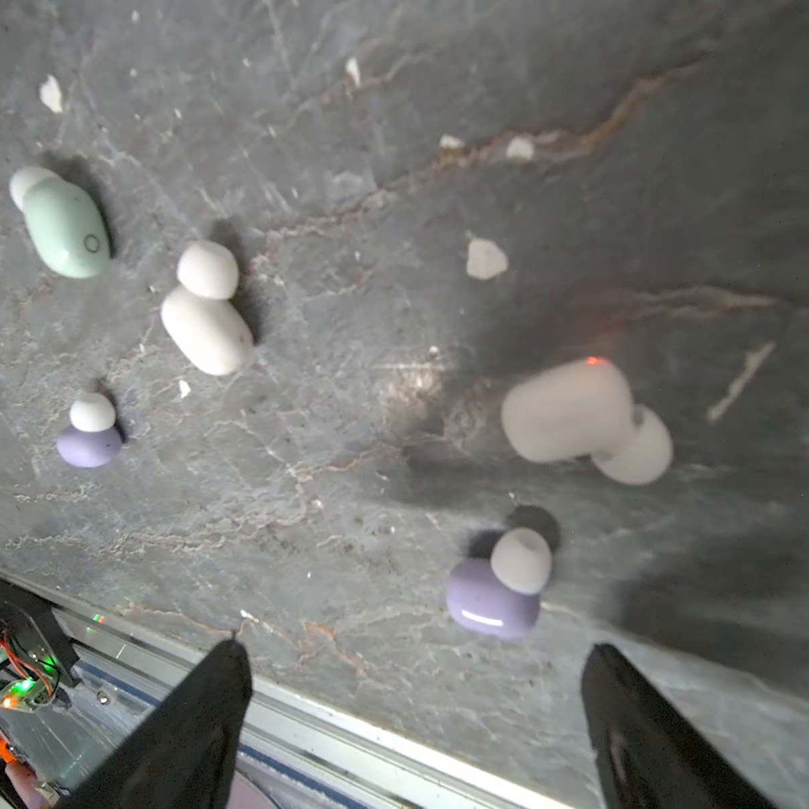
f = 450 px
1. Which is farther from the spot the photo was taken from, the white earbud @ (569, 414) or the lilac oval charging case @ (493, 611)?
The lilac oval charging case is the farther one.
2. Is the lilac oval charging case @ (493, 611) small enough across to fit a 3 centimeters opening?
Yes.
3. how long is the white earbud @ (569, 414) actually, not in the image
Maybe 2.7 centimeters.
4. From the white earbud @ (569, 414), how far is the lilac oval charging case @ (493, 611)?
About 4.8 centimeters, straight-line.
